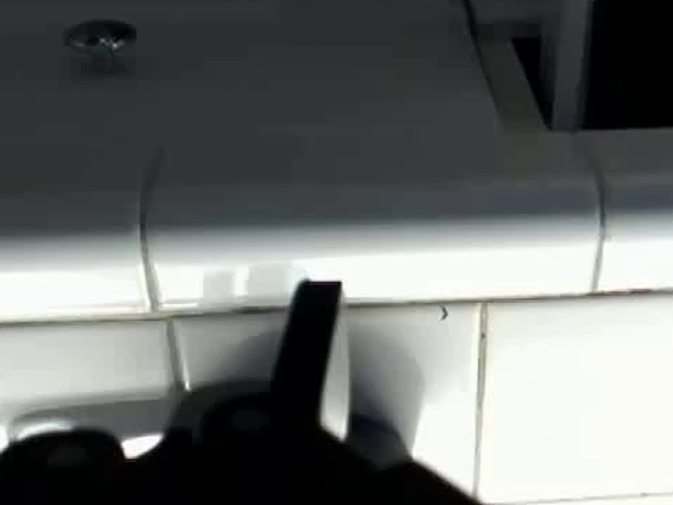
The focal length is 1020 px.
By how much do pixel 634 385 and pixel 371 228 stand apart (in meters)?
0.125

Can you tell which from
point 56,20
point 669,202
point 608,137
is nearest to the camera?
point 669,202

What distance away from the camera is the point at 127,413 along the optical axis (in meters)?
0.393

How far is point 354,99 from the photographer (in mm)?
439

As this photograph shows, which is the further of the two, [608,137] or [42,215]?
[608,137]

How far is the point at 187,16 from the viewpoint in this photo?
0.526 meters

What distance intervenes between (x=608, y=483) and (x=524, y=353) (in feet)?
0.261

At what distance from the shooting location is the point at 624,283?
0.360 m

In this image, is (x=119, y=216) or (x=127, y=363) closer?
(x=119, y=216)

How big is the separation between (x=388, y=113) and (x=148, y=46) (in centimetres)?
13.3

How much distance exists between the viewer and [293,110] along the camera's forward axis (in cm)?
42.8

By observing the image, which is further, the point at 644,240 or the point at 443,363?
the point at 443,363

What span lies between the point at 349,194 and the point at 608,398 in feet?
0.430

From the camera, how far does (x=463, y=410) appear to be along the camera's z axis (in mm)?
393

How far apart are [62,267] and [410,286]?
11.8cm

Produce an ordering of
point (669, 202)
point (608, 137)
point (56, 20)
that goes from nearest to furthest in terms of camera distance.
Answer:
1. point (669, 202)
2. point (608, 137)
3. point (56, 20)

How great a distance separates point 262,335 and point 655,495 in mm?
181

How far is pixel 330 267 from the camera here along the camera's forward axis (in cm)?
35.4

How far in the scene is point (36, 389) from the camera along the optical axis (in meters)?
0.386

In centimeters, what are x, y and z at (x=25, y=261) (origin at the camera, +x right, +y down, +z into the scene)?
(-10.2, 0.3, 35.3)

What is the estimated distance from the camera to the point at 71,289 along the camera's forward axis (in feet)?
1.174

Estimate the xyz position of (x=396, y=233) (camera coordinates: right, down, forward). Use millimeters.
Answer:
(21, -7, 350)

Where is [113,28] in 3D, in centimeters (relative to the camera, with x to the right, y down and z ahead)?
(-10.1, -10.2, 47.2)
